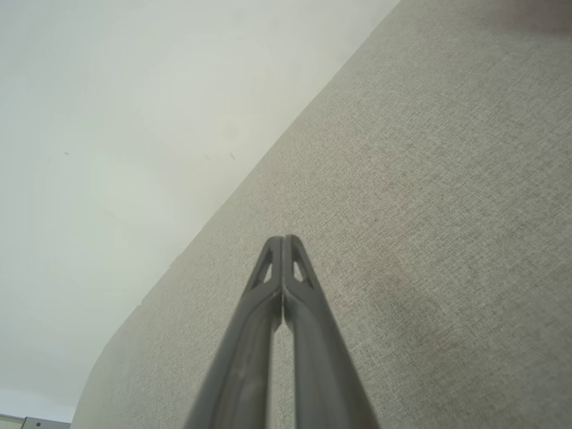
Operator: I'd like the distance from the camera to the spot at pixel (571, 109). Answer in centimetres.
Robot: approximately 13.6 cm
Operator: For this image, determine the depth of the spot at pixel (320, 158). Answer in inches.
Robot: approximately 11.3 in
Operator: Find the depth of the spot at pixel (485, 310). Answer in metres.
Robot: approximately 0.120 m
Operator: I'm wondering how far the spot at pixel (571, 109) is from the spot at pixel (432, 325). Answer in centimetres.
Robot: approximately 12.4 cm
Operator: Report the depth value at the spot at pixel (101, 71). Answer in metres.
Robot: approximately 0.522 m
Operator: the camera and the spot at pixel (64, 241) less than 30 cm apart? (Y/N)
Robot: N
